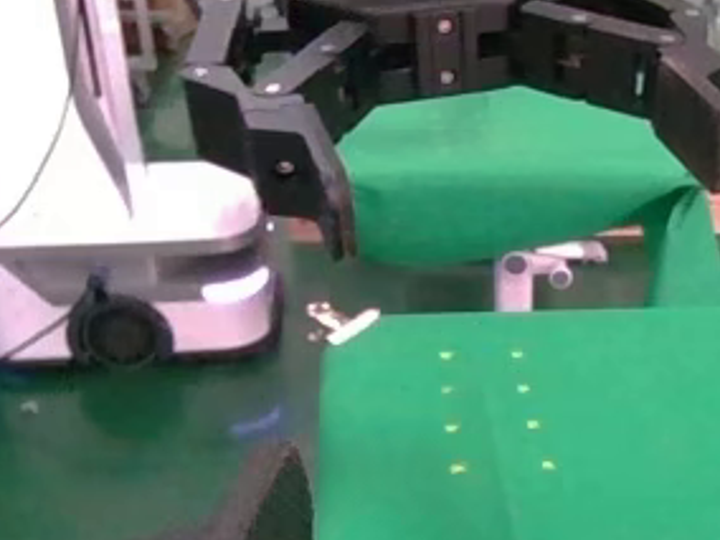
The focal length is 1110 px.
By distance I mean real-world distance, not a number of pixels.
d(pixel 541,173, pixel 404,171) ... 183 mm.
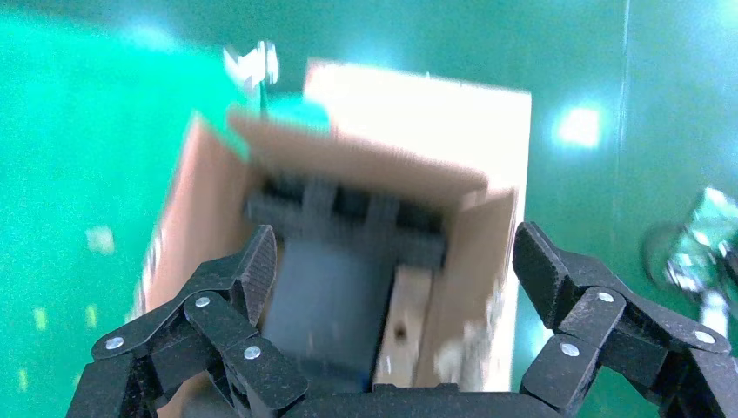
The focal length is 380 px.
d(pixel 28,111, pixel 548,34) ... 660 mm.
